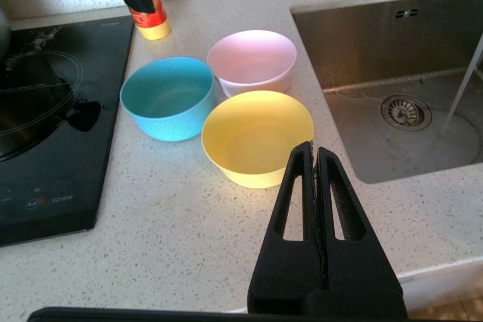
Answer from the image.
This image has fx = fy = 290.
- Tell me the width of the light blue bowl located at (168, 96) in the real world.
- 114 millimeters.
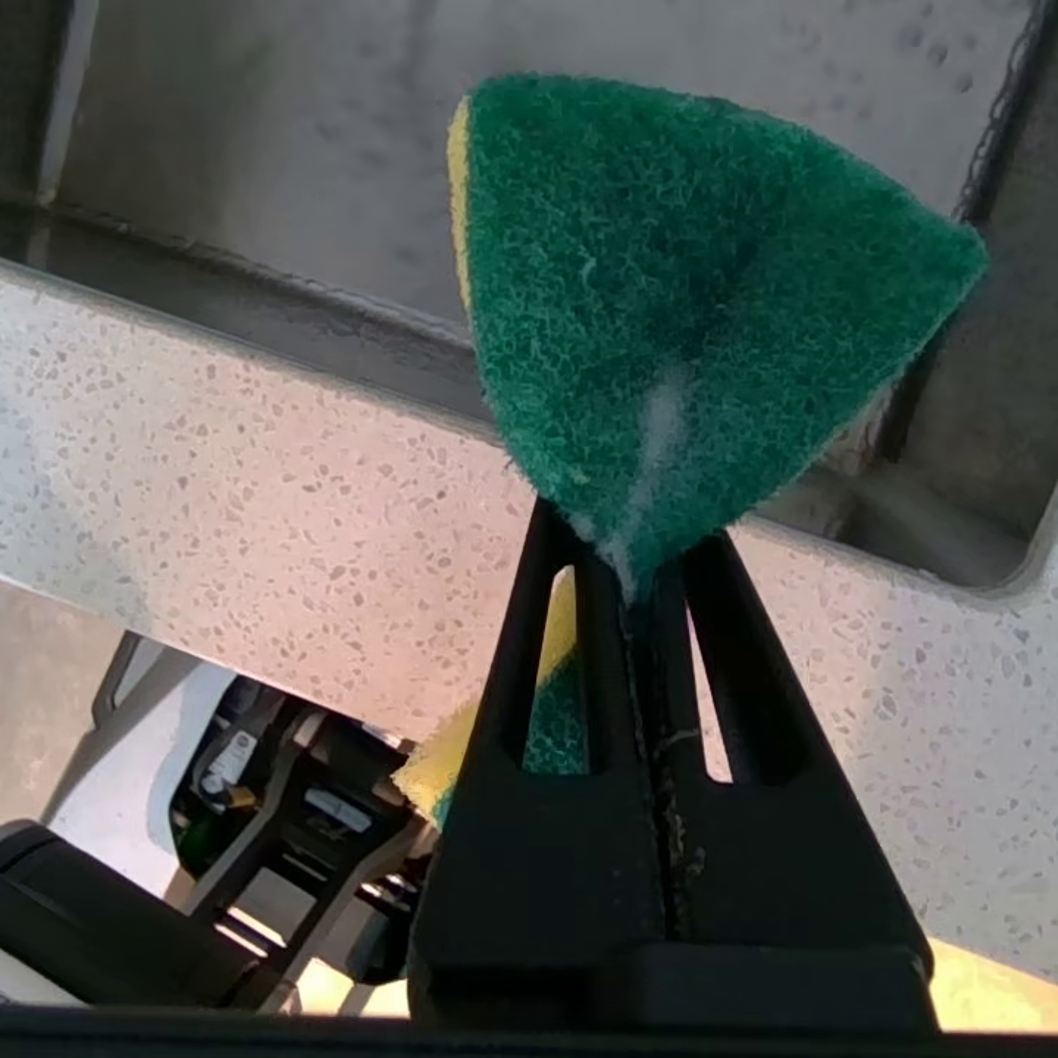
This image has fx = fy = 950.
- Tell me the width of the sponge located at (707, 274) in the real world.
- 44 millimeters.
